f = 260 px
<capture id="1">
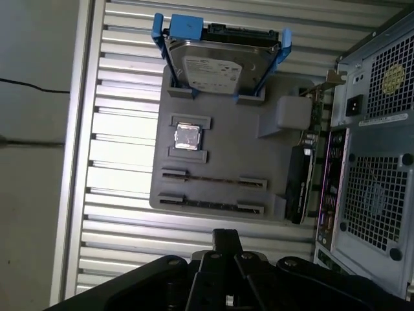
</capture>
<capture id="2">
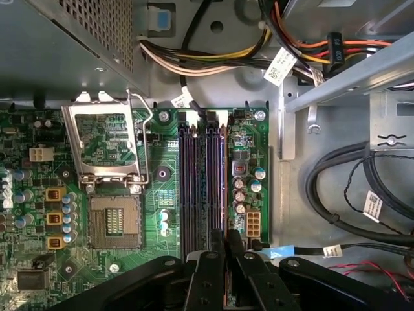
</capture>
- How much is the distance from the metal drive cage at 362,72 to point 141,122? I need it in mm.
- About 134 mm
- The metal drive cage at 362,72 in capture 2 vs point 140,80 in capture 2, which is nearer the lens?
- The metal drive cage at 362,72 in capture 2
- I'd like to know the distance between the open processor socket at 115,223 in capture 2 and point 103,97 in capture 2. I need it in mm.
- About 95 mm
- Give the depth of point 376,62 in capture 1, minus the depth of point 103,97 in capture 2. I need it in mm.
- 132 mm
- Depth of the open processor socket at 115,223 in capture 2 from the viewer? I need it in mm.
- About 196 mm
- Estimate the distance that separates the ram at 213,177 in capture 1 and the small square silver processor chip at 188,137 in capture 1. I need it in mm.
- About 65 mm
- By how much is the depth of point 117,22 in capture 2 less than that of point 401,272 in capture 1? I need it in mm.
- 75 mm
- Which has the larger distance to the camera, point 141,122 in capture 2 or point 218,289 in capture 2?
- Point 141,122 in capture 2
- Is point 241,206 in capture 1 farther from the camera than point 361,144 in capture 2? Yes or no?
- Yes
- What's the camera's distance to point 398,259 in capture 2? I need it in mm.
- About 203 mm
